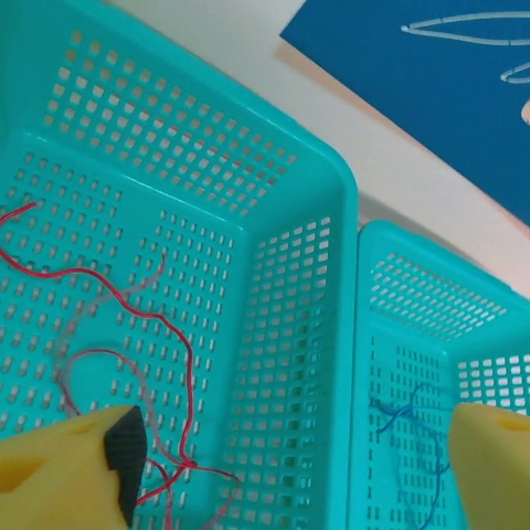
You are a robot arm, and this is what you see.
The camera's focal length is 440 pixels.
alignment move for the teal basket at (71, 109)? In centimetres, please.
15.0 to the left, then 4.0 up

Ignoring left-right and up-down, how far ahead of the fingers along the gripper's pointing direction is the teal basket at (71, 109)? In centimetres, please.
23.6

